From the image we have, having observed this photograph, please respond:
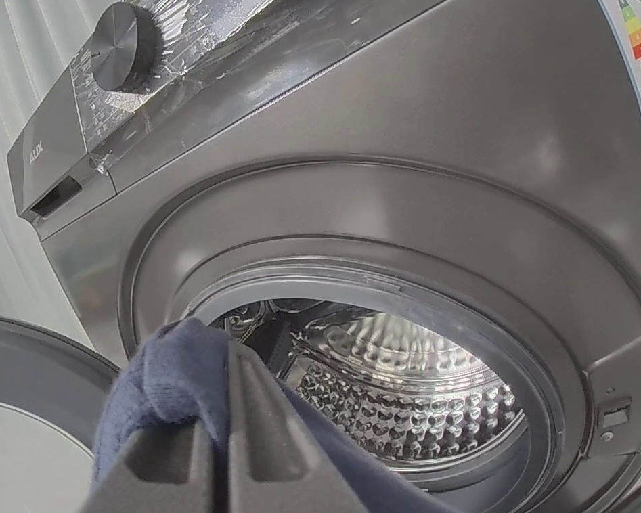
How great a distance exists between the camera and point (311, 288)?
22.0 centimetres

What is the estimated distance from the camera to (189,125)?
0.187 metres

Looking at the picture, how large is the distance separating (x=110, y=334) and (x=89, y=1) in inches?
36.75

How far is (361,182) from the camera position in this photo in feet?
0.595

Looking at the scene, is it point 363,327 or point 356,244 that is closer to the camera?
point 356,244

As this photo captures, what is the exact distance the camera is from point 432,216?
0.180m

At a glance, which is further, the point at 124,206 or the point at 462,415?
the point at 462,415

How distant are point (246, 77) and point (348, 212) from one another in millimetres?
91

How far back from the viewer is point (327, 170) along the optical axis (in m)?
0.183

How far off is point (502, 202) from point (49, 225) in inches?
15.82

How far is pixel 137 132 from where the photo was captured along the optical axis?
201 mm

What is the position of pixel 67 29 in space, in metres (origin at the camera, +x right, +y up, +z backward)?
(-0.734, 0.660, -0.709)

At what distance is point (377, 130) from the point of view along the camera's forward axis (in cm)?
16.0

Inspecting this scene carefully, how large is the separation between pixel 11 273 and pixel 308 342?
195.3 cm

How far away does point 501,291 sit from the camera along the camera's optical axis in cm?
19.1

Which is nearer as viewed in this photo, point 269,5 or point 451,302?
point 269,5

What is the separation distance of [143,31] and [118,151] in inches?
3.71

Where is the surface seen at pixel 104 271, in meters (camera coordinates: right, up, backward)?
(-0.201, -0.023, -0.299)

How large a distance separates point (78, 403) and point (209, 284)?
20.4cm

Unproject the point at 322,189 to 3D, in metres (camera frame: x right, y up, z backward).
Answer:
(0.002, 0.036, -0.191)

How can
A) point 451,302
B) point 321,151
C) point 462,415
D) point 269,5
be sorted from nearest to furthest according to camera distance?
point 269,5 < point 321,151 < point 451,302 < point 462,415

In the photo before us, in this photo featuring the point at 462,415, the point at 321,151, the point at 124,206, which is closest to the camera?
the point at 321,151

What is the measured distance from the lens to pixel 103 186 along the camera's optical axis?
24.0 centimetres
